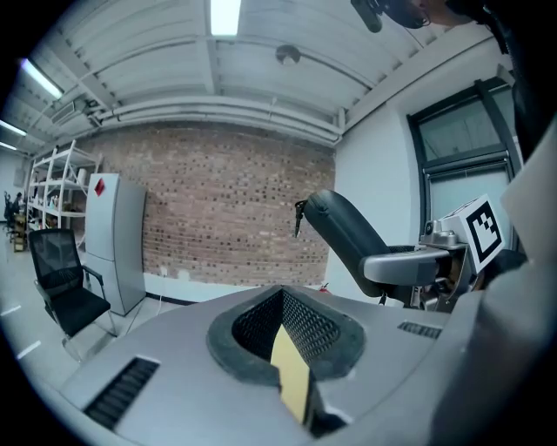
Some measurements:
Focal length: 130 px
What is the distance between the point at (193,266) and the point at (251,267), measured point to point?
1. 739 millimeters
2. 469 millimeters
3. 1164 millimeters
1.
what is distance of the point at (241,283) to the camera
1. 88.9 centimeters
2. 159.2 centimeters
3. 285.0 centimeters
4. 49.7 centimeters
2.
